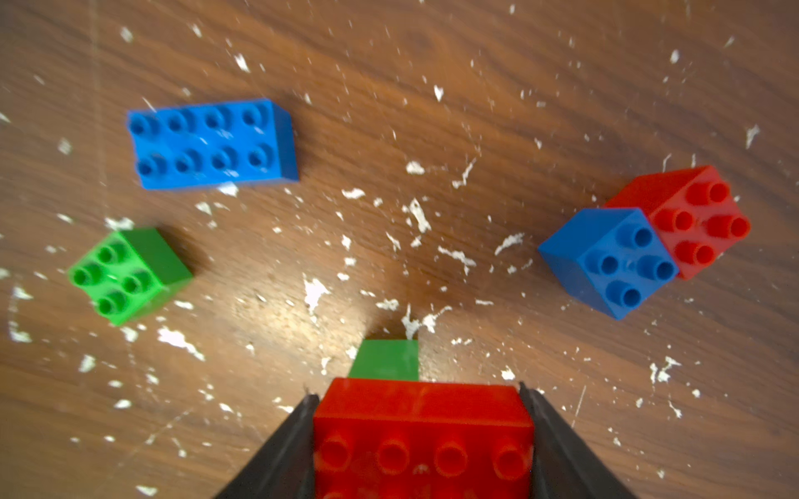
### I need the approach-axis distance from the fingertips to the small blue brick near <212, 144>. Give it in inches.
about 2.7 in

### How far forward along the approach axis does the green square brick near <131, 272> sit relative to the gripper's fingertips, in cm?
about 4.9 cm

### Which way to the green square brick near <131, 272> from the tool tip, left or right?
left

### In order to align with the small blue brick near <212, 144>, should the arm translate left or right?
left

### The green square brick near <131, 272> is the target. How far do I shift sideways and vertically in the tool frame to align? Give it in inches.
left: 5.2 in and up: 0.8 in

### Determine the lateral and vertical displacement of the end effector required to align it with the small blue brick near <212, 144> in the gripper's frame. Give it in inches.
left: 3.5 in and up: 2.8 in

